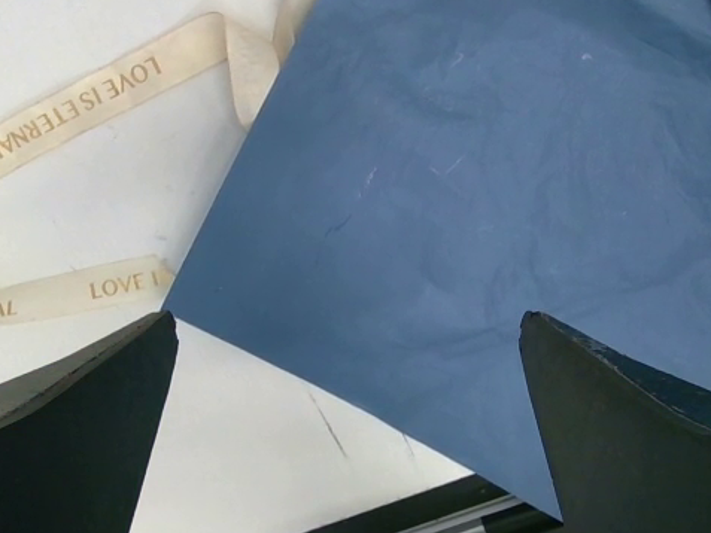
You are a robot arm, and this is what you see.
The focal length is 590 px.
Measured from the camera, the point at [373, 133] is 305 millimetres away.
The point at [492, 119] has a depth from the camera of 301 millimetres.
From where the picture was taken, the point at [228, 24] is about 287 millimetres away.
The picture puts the point at [406, 206] at a depth of 316 millimetres.
The point at [401, 270] sits 326 millimetres from the camera.
